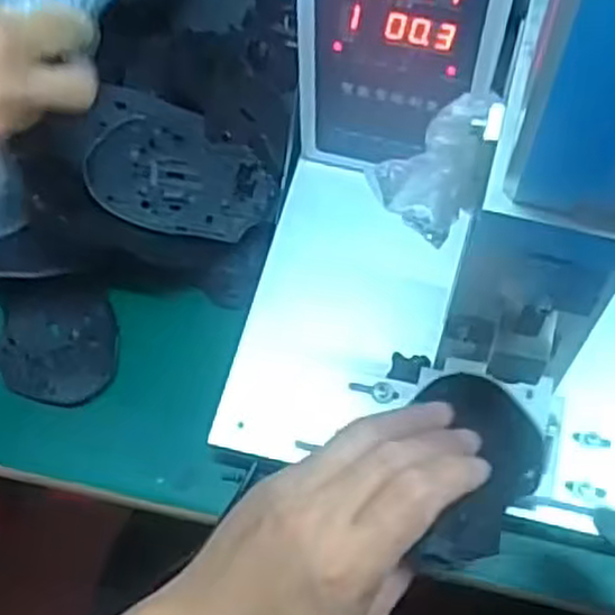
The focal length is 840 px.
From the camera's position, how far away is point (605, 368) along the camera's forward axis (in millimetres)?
568

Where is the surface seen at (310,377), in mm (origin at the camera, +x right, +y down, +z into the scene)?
(2, 42, 487)

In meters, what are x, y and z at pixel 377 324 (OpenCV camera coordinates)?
(0.045, 0.013, 0.531)

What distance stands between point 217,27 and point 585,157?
1.478 ft

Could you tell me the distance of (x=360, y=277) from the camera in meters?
0.545

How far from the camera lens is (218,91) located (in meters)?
0.607

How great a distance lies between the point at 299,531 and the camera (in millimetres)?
344

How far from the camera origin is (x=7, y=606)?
3.872ft

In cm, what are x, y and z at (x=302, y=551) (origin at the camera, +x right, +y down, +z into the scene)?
(-0.2, 10.3, 34.2)

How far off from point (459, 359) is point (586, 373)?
0.557 ft

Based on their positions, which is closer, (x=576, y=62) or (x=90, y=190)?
(x=576, y=62)

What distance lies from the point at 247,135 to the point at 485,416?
26.3cm

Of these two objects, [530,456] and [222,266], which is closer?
[530,456]

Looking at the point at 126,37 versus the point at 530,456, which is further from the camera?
the point at 126,37

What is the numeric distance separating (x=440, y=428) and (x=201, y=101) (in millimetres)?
311

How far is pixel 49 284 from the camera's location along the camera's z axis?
1.832 feet

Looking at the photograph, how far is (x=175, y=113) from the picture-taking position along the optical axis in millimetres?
573

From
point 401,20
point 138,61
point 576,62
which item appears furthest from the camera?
point 138,61

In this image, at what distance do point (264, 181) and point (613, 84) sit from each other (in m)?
0.364

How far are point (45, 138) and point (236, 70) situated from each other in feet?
0.458

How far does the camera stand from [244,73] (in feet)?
2.034

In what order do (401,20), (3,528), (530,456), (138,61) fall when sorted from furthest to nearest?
(3,528), (138,61), (401,20), (530,456)

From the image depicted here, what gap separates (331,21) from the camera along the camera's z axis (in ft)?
1.568
